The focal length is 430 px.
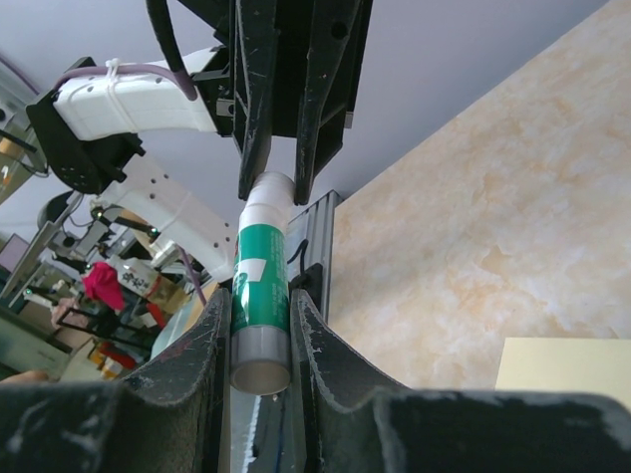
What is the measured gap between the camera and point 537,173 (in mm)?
497

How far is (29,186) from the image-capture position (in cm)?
298.2

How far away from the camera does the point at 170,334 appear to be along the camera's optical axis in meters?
1.03

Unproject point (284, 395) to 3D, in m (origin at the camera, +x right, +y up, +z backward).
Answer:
(-0.042, -0.214, -0.574)

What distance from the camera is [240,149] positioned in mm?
228

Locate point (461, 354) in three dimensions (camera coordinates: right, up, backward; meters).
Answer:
(0.137, -0.113, -0.422)

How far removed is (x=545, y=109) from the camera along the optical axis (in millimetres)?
556

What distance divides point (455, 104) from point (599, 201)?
394mm

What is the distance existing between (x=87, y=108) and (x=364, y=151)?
0.53 meters

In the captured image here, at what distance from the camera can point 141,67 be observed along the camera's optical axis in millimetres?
384

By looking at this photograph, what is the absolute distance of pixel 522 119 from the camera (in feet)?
1.88

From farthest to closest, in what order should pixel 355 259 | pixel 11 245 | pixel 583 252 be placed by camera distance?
pixel 11 245
pixel 355 259
pixel 583 252

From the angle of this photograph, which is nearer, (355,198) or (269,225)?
(269,225)

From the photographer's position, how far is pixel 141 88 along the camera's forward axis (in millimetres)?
369

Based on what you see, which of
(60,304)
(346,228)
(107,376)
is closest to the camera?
(346,228)

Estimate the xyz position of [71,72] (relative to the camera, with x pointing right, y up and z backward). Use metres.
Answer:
(-0.252, 0.170, -0.423)

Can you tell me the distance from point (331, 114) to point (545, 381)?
0.28m

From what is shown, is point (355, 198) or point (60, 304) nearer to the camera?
point (355, 198)

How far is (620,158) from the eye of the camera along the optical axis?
43.0 cm

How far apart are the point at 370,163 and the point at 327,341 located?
768mm

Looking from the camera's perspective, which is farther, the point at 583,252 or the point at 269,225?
the point at 583,252

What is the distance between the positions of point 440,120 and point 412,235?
0.29 metres

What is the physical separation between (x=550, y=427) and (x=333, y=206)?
815 millimetres
